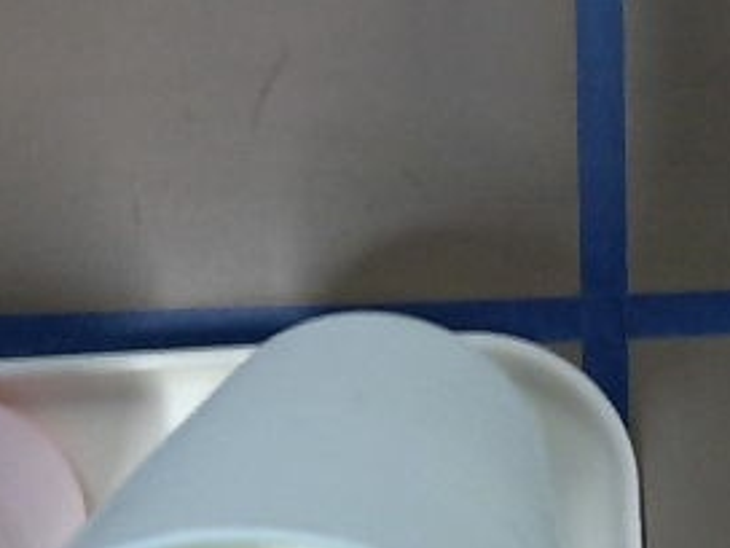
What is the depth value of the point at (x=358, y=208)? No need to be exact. In this image, the depth of the point at (x=358, y=208) is roughly 305 millimetres.
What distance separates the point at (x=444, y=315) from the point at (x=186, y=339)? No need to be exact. As the crow flies, the point at (x=444, y=315) to the point at (x=186, y=339) is 64 millimetres.
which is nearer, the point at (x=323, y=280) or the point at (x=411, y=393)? Weighing the point at (x=323, y=280) against the point at (x=411, y=393) for camera distance, the nearer is the point at (x=411, y=393).
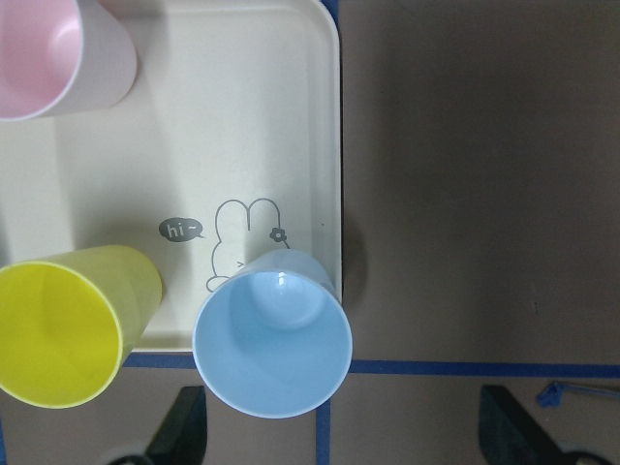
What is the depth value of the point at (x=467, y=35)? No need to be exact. In this image, the depth of the point at (x=467, y=35) is roughly 265 millimetres.
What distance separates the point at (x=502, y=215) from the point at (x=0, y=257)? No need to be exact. As the crow flies, the point at (x=502, y=215) to the point at (x=0, y=257) is 330 millimetres.
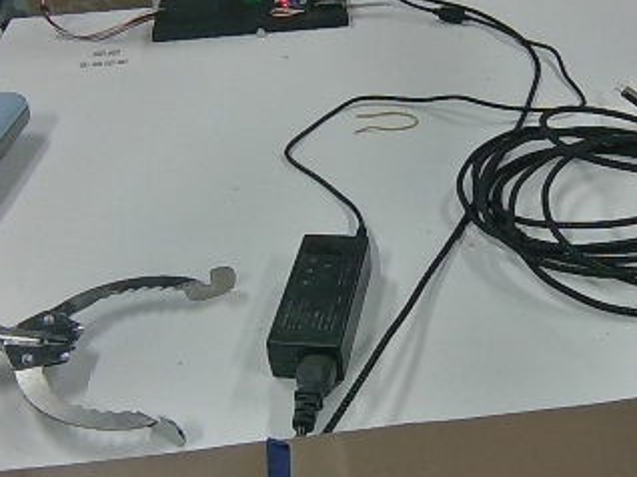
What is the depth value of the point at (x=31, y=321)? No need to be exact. In this image, the depth of the point at (x=31, y=321) is roughly 603 millimetres.
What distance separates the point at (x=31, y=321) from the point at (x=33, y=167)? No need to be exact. As the crow flies, the point at (x=31, y=321) to the point at (x=33, y=167) is 221 millimetres.
